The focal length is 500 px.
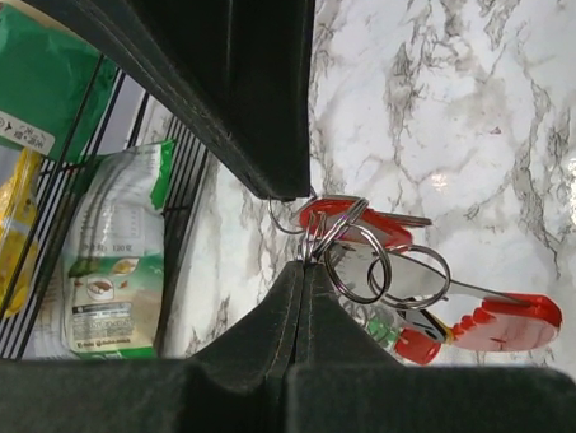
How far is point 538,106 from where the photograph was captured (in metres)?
0.362

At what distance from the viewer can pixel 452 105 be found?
1.362ft

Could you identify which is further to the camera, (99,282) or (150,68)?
(99,282)

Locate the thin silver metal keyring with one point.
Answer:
(337, 233)

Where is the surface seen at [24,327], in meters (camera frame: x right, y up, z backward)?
(-0.239, -0.101, -0.472)

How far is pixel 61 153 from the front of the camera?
0.497 metres

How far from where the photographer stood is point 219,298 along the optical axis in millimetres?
526

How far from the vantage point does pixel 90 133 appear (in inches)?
20.56

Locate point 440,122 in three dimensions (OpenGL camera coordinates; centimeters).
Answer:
(13.1, 8.0, -41.7)

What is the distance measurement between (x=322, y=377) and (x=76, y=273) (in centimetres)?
53.5

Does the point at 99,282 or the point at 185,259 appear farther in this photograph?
the point at 185,259

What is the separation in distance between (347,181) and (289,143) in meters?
0.323

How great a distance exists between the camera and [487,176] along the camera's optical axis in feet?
1.214

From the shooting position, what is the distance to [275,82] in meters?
0.142

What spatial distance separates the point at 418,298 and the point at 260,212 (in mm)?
382

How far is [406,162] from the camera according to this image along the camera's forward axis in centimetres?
42.7

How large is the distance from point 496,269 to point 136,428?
34.7cm

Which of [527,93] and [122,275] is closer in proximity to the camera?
[527,93]
